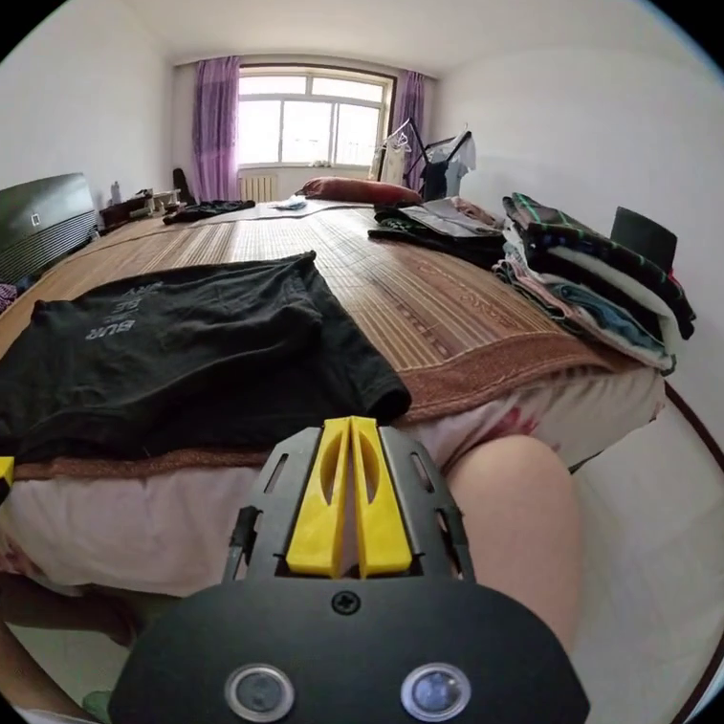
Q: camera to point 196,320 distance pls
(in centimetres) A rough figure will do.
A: Its depth is about 36 centimeters.
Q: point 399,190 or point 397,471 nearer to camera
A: The closer one is point 397,471.
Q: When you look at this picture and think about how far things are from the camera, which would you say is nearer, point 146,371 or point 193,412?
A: Point 193,412 is closer.
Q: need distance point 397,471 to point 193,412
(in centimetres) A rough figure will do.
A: Roughly 22 centimeters in a straight line.
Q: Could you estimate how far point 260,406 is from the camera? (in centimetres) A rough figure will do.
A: 24 centimeters from the camera.
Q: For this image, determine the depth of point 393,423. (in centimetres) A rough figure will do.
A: I'd say 23 centimeters.
